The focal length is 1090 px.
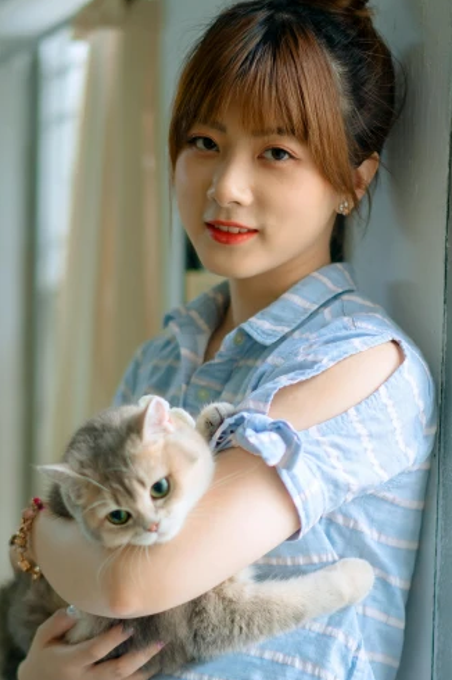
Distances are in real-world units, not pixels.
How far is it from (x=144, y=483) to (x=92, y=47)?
5.01 ft

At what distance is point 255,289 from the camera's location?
49.4 inches

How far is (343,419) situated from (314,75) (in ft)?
1.18

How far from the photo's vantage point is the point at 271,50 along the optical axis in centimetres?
113

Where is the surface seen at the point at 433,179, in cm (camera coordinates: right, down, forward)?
(22, -17, 118)

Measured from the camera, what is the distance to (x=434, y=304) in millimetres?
1168

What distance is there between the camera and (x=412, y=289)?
1211mm

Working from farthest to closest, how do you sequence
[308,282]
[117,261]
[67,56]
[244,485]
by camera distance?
1. [67,56]
2. [117,261]
3. [308,282]
4. [244,485]

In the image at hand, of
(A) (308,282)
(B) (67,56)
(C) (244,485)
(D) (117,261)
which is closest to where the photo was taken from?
(C) (244,485)

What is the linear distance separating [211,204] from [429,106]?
0.83 ft

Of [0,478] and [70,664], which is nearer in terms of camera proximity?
[70,664]

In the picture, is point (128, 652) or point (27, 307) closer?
point (128, 652)

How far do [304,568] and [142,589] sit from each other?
0.21 m

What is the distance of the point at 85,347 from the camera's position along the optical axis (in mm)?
2401

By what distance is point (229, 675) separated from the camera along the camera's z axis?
3.45 feet

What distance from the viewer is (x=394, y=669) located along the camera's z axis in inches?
45.8

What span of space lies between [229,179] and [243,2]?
0.75 feet

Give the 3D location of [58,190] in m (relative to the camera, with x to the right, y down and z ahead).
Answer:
(-0.41, -0.36, 2.69)

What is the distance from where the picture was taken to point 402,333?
1138mm

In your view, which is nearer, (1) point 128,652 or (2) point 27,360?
(1) point 128,652

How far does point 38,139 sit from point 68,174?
199mm

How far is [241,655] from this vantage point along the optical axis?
1062mm

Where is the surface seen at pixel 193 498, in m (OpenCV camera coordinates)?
(-0.03, 0.15, 1.00)
